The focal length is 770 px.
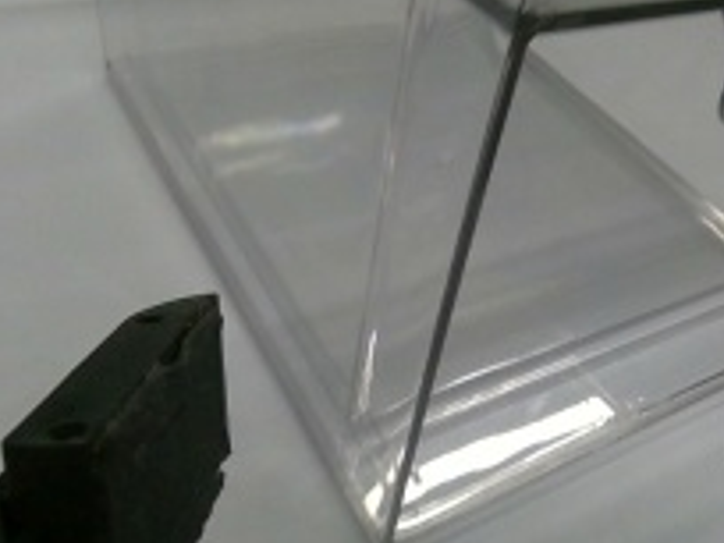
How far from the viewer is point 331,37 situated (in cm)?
11.5

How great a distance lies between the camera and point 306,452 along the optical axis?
165mm

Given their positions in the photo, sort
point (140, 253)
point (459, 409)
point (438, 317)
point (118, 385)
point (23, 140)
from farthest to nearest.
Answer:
1. point (23, 140)
2. point (140, 253)
3. point (459, 409)
4. point (438, 317)
5. point (118, 385)

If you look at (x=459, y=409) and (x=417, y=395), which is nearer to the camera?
(x=417, y=395)

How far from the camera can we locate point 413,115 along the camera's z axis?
97 millimetres

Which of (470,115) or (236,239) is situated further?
(236,239)

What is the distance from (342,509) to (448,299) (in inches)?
2.91

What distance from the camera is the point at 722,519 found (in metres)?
0.164

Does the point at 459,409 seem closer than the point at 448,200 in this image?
No

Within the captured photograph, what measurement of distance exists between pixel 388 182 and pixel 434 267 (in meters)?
0.015

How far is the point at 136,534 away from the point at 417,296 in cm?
5.1

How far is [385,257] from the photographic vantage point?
11.6 centimetres

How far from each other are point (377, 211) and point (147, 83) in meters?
0.128

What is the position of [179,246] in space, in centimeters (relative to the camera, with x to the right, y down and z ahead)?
(-4.8, -0.6, 20.6)

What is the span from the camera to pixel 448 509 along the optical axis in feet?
0.520

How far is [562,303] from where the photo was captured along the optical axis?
209mm

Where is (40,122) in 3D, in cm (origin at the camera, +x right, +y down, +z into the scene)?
(-9.7, -4.5, 23.8)

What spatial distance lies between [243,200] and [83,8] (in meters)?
0.158

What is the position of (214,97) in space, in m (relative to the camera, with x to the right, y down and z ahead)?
(-0.032, -0.038, 0.173)

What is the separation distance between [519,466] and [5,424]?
11.0cm

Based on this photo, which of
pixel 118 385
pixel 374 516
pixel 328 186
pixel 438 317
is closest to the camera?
pixel 118 385

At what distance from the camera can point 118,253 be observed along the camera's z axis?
7.95 inches

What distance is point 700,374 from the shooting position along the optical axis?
196mm
